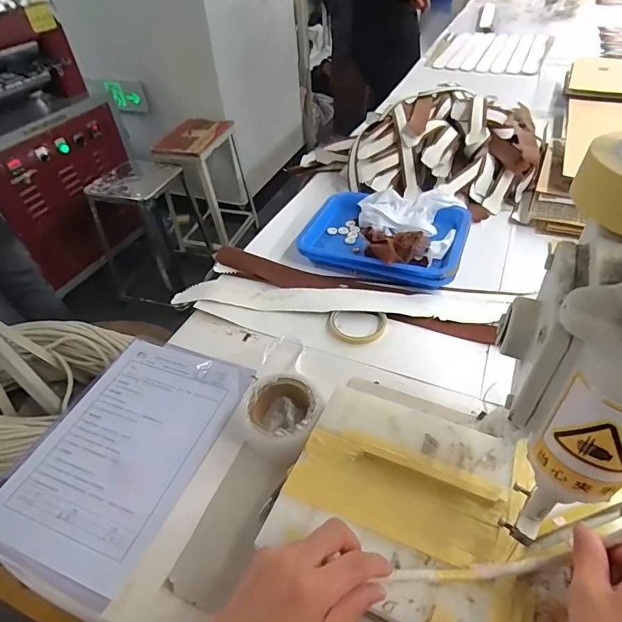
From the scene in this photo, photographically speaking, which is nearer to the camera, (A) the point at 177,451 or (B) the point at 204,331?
(A) the point at 177,451

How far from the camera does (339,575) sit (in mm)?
303

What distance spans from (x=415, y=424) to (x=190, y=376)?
12.63 inches

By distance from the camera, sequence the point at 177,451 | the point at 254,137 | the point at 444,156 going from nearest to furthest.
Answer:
the point at 177,451 → the point at 444,156 → the point at 254,137

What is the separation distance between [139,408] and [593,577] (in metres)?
0.515

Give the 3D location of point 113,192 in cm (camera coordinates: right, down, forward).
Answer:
(-77.4, -46.4, 165.0)

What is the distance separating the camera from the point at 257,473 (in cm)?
49.5

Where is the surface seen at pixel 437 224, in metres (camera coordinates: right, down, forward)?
(0.236, -0.162, 0.788)

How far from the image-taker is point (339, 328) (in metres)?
0.655

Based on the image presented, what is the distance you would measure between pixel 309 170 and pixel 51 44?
1.208 metres

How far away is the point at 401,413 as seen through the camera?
48.0 centimetres

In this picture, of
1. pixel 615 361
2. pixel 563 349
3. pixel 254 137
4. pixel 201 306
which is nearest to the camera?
pixel 615 361

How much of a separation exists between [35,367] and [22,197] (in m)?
0.834

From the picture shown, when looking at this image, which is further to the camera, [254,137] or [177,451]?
[254,137]

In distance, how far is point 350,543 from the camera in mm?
332

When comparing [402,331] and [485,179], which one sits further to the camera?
[485,179]

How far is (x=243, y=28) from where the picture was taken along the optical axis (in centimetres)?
167.0

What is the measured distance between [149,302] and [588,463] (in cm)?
171.6

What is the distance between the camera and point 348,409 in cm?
48.7

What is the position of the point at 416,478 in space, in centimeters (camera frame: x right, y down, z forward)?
(10.4, 16.5, 41.7)

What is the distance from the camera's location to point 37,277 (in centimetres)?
129.5

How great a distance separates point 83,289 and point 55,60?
847 millimetres

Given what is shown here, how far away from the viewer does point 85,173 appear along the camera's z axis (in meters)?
1.640
